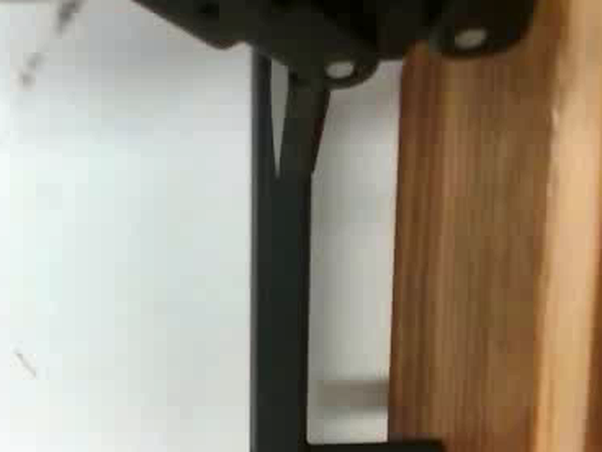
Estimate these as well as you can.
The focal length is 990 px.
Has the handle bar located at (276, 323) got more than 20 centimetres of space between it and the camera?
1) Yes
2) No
1
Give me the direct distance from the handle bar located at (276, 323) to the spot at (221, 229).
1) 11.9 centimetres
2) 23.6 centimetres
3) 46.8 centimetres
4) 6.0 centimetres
4
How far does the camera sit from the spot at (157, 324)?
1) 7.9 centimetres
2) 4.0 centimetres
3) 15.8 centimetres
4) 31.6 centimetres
4
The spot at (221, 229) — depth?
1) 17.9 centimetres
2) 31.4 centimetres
2
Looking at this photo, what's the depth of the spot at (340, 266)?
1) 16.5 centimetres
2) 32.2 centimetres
2
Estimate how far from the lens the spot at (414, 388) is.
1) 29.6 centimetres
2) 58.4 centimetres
1
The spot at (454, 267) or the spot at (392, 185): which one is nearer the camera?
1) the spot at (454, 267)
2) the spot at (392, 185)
1
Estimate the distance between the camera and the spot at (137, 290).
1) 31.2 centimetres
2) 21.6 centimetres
1
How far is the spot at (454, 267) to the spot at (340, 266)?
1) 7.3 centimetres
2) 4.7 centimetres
1
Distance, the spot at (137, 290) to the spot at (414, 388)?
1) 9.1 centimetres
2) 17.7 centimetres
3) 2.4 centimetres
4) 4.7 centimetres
1
